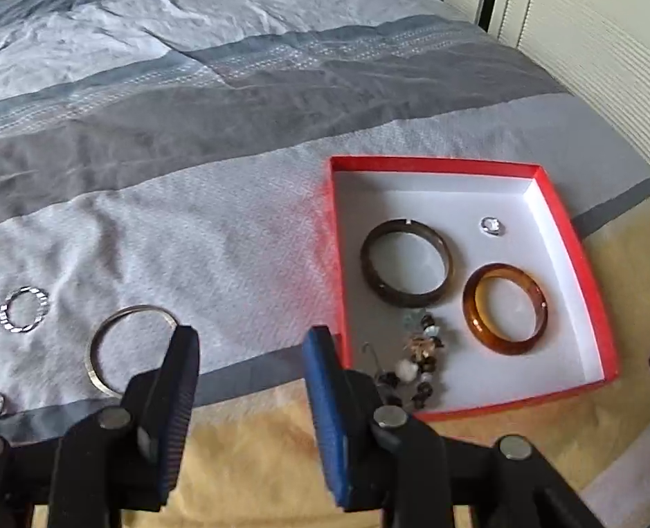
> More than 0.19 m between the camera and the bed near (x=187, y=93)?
Yep
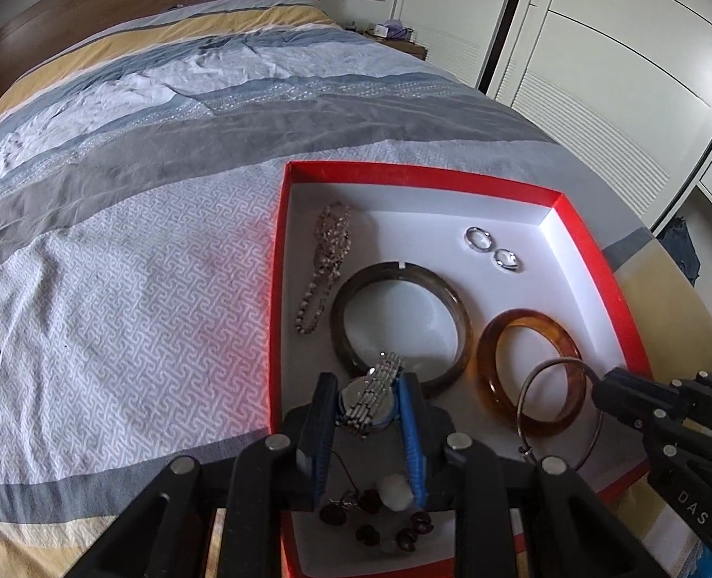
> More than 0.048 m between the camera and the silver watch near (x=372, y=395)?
Yep
